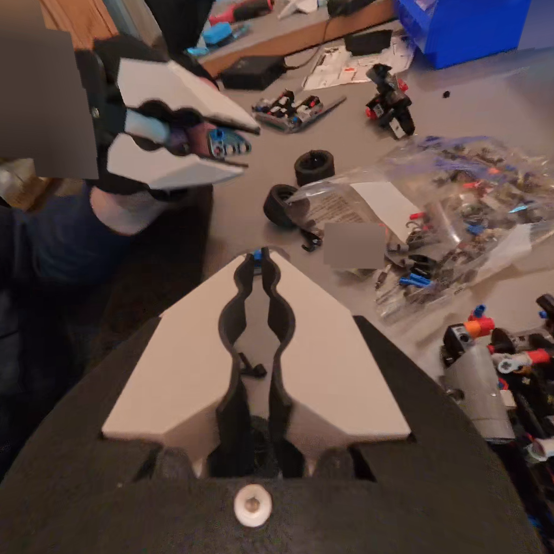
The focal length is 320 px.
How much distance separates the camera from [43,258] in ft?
1.247

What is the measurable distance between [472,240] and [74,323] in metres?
0.465

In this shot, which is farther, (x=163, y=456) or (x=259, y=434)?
(x=259, y=434)

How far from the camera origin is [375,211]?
0.297m

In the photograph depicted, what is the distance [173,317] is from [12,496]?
51 mm

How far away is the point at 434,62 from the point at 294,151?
0.225 metres

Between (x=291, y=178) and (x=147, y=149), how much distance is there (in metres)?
0.223

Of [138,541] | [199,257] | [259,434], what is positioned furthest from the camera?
[199,257]

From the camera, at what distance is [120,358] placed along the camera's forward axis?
77 millimetres

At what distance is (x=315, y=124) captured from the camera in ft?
1.472

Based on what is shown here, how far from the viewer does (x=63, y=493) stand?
51 millimetres

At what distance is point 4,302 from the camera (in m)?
0.327

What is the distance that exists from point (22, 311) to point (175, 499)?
399 millimetres

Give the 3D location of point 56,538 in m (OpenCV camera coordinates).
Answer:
(-0.032, 0.037, 0.043)

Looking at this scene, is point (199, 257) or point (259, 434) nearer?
point (259, 434)

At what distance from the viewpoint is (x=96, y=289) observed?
17.38 inches

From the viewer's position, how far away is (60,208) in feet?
1.188

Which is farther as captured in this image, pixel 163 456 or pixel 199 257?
pixel 199 257

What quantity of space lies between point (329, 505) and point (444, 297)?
230 mm

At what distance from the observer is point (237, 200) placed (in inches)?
15.25

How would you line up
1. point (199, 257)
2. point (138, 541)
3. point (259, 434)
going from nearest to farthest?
point (138, 541) < point (259, 434) < point (199, 257)

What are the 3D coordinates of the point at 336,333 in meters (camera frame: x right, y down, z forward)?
(0.016, 0.016, 0.089)

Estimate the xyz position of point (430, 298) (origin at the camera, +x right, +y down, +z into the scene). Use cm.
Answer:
(11.6, 1.7, 24.9)
